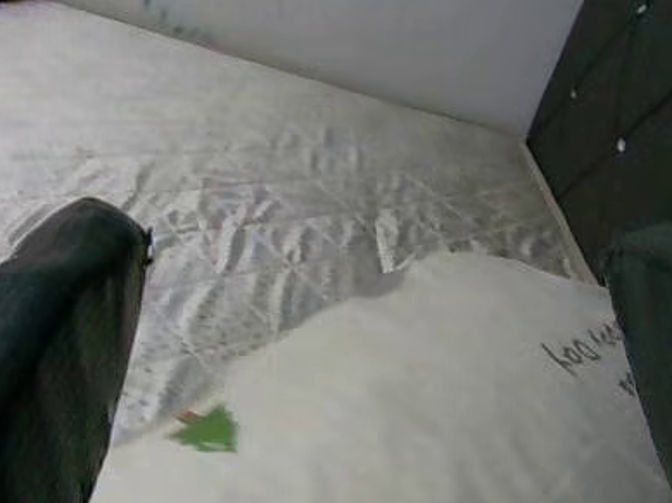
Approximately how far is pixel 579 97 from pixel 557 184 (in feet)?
0.54

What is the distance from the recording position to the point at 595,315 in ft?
2.04

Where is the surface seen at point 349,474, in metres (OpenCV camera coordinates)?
(0.007, 0.120, 0.387)

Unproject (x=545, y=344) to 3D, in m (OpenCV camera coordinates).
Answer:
(0.157, 0.070, 0.538)

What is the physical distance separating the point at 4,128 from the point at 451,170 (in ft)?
2.40

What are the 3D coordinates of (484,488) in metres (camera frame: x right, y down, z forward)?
(0.082, 0.131, 0.400)

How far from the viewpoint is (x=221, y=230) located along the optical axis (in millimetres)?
876

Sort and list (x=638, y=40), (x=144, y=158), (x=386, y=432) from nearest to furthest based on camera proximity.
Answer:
(x=386, y=432) < (x=144, y=158) < (x=638, y=40)

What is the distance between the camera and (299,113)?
1292mm

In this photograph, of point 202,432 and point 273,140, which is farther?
point 273,140

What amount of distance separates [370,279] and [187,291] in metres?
0.24

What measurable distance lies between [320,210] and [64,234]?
911mm

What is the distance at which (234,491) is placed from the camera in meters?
0.38

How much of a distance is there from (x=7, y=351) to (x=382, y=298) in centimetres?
51.6

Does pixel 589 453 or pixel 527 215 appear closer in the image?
pixel 589 453

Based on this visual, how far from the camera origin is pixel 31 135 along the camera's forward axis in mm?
939

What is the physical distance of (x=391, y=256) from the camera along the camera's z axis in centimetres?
94.4

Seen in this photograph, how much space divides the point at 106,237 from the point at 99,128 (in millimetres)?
991

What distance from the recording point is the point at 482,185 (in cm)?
123.5

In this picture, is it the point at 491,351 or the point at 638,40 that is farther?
the point at 638,40

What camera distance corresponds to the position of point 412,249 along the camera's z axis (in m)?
0.97

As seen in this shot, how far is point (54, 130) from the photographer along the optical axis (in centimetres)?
96.8

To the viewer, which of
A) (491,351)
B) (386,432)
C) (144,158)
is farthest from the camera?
(144,158)
